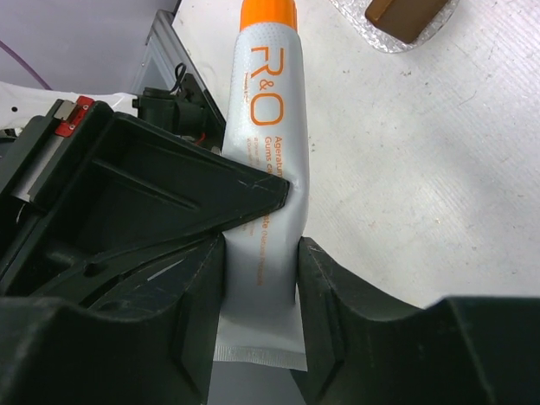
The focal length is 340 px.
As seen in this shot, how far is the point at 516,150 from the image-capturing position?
1.011 ft

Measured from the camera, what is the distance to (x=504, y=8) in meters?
0.305

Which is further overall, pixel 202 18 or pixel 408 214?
pixel 202 18

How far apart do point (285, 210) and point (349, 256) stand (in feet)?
1.089

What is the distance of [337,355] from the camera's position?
68 millimetres

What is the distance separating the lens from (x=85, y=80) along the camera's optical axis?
0.795m

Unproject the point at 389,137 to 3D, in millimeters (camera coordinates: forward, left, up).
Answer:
(393, -138, 75)

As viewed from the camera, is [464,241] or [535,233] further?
[464,241]

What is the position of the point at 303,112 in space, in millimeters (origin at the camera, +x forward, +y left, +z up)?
(151, -15, 40)

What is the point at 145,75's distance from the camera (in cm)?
80.5

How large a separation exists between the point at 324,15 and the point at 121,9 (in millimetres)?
485

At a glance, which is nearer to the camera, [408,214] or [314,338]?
[314,338]

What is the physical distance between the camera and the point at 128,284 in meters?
0.139

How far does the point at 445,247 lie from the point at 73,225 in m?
0.349

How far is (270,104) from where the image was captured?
145 millimetres

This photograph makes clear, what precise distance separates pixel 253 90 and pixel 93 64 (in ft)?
2.575

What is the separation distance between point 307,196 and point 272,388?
0.532 metres

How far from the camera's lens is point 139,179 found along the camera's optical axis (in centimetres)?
13.7

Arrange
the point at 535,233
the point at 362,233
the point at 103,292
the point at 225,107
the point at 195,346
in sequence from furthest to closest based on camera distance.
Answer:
the point at 225,107, the point at 362,233, the point at 535,233, the point at 103,292, the point at 195,346

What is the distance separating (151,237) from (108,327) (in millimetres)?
94

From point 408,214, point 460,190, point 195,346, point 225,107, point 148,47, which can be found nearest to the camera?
point 195,346

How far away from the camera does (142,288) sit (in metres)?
0.087

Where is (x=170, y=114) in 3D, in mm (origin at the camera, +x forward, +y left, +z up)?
(555, 162, 144)
